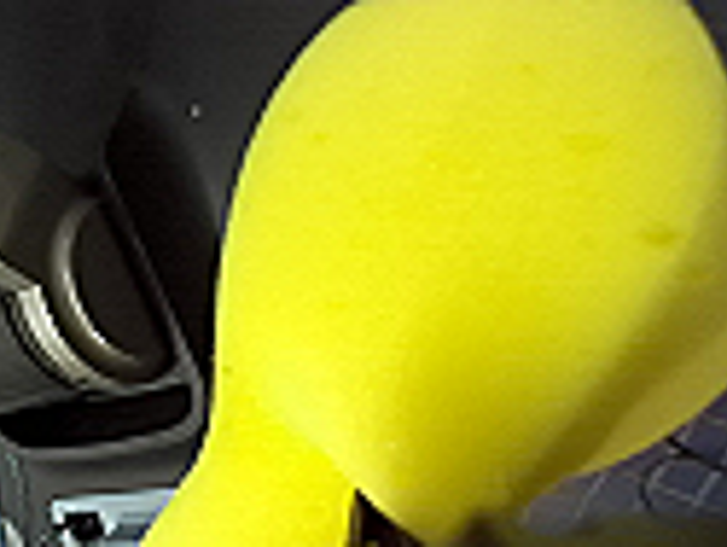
The estimated depth of the spot at pixel [154, 264] from the camera is 0.293 m.
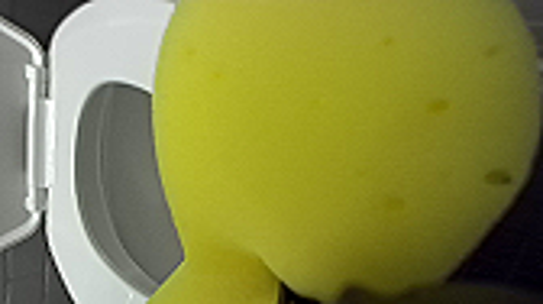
The estimated depth of the spot at pixel [130, 205] from the camera is 0.429 m.
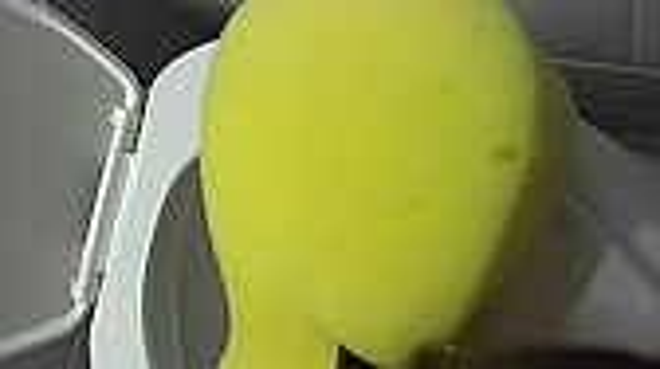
The estimated depth of the spot at pixel [37, 331] from the camera is 0.362 m.
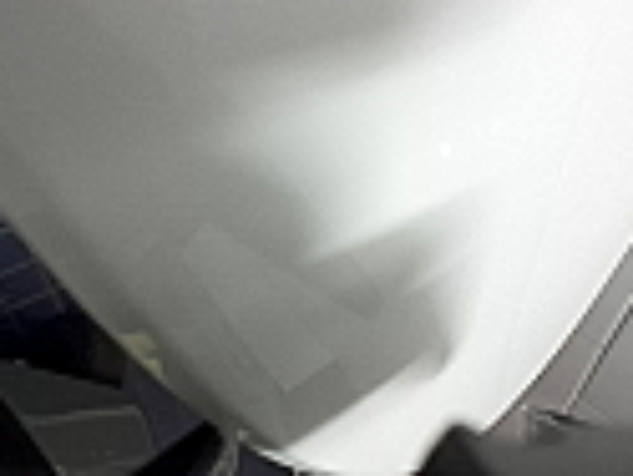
The estimated depth of the spot at pixel [22, 336] from the camera is 0.570 m.
